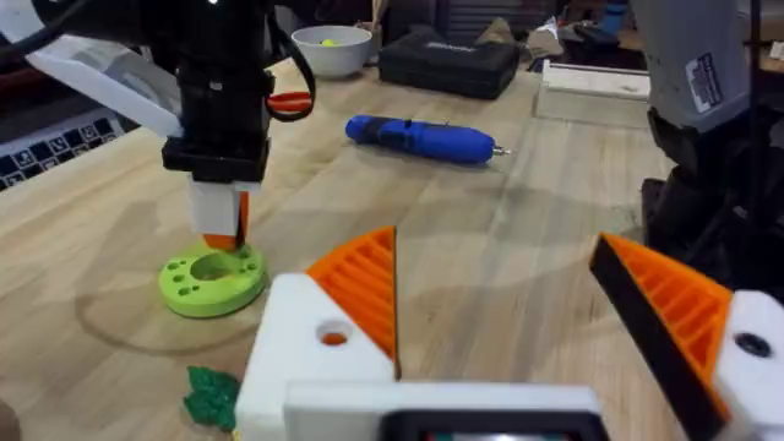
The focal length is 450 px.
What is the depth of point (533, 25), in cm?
169.5
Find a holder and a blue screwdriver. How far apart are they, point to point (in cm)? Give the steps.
Holder: at (196, 297), depth ≈ 36.6 cm
Blue screwdriver: at (422, 139), depth ≈ 58.5 cm
Difference across the image ≈ 26.5 cm
Depth difference = 58.5 - 36.6 = 21.9 cm
Straight-line distance = √(difference across the image² + depth difference²) = √(26.5² + 21.9²) = 34.4 cm
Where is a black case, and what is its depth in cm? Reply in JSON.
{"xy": [447, 61], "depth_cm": 77.5}
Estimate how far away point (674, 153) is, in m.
0.404
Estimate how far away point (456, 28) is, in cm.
175.0
